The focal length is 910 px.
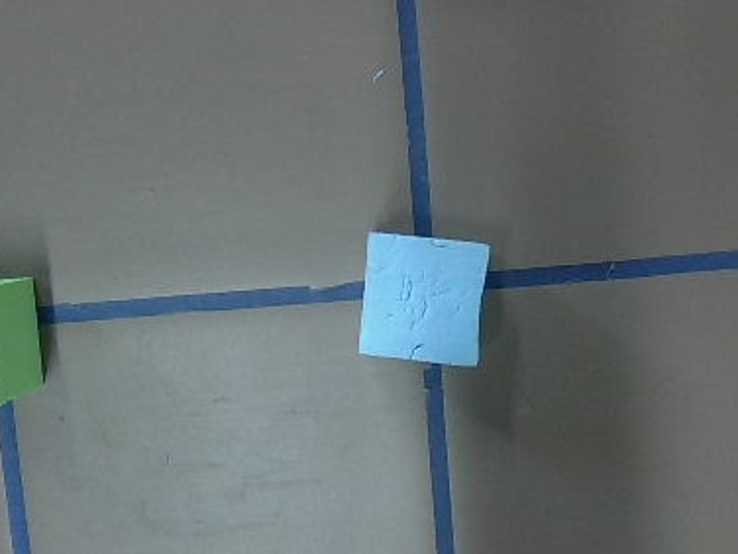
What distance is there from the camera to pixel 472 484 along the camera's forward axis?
501 mm

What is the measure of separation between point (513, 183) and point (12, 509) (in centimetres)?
33.3

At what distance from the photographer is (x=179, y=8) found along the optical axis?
1.616 feet

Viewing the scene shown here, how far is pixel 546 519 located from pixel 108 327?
265mm

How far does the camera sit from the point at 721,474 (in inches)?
19.44

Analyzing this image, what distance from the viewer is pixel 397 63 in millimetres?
489

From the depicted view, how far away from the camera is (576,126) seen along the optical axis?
48.7cm

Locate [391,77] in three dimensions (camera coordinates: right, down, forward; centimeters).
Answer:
(1.2, -10.6, 49.0)

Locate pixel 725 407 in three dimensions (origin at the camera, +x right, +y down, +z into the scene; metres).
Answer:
(0.195, 0.071, 0.492)

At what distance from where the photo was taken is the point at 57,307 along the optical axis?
1.655 ft

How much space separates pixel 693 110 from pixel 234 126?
0.803 feet

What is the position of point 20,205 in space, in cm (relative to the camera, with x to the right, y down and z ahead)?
(-19.0, -3.9, 50.2)

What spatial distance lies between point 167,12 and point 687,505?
0.389 meters

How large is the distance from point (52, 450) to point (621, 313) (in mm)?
324

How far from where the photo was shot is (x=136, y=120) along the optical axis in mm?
497

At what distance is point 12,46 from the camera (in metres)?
0.497

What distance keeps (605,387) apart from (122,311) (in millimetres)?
268

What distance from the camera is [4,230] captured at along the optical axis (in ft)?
1.651
